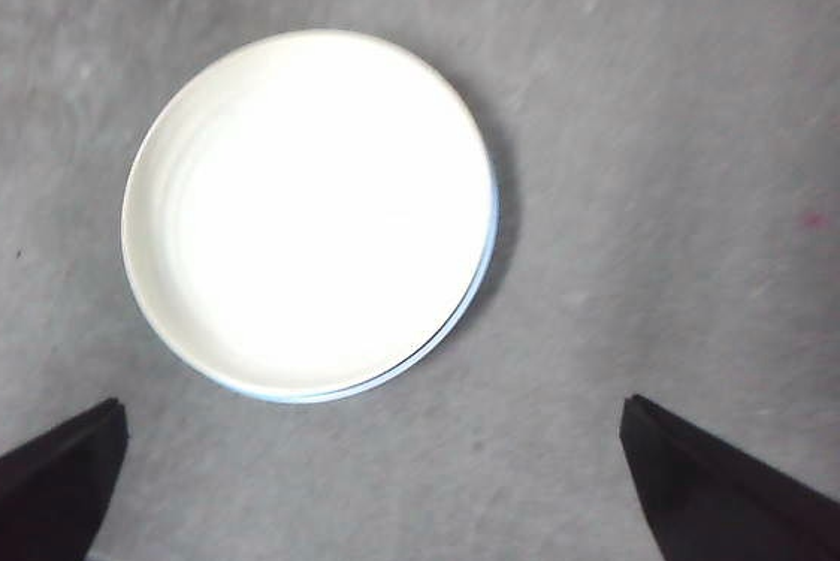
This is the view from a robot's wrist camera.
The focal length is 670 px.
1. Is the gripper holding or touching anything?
No, the gripper's jaws are open and nothing is between them.
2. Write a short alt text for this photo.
Round white dish on a grey surface
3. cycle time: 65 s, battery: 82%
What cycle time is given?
65 s
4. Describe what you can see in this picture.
A shallow round white dish with a bluish outer edge sits on a mottled grey surface, with two dark gripper fingers at the bottom corners.
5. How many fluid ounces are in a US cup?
There are 8 US fluid ounces in one US cup.
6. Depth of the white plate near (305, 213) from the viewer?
Estimated at 39.2cm.
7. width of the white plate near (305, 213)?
roughly 20.9cm
